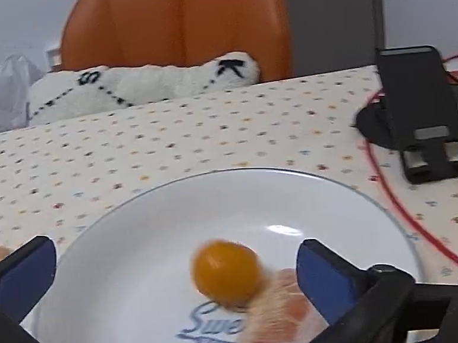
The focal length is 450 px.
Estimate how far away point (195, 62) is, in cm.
82.2
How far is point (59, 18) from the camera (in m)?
1.696
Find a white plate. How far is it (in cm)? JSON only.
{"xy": [123, 301], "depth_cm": 26.0}
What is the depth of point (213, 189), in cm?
29.9
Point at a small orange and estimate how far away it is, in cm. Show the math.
Location: (225, 269)
Edge pixels: (195, 254), (258, 289)
Size in the image = √((258 - 195)² + (289 - 254)²) = 72 px
Actual size ≈ 4.0 cm
Distance from the camera = focal length × actual size / size in the image = 450 × 4.0 / 72 = 25.0 cm
